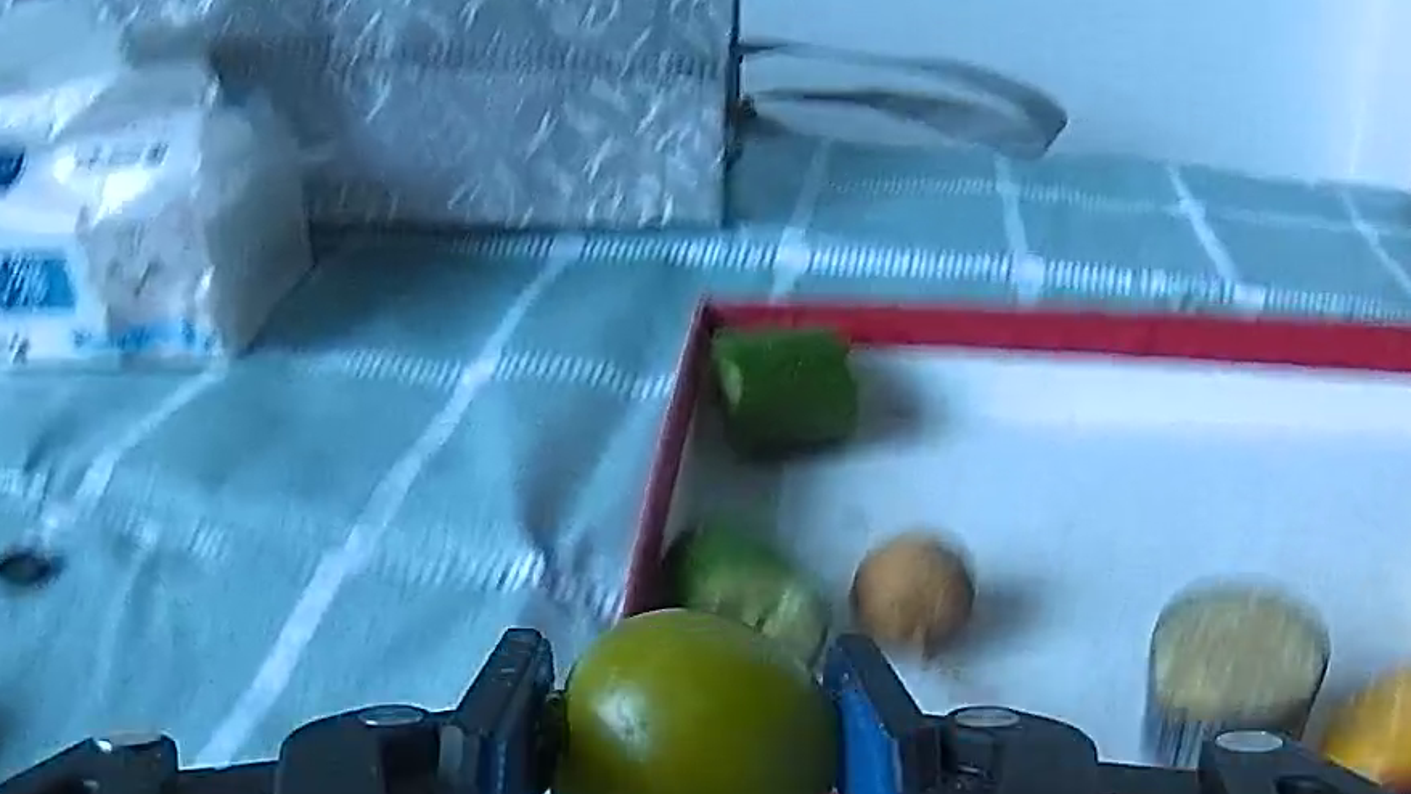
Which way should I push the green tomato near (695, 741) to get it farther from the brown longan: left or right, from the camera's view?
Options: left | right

left

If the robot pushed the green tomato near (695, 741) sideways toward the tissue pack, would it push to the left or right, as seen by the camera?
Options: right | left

left

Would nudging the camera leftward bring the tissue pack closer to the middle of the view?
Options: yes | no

yes

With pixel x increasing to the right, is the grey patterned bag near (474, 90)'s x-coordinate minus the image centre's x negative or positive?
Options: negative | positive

negative

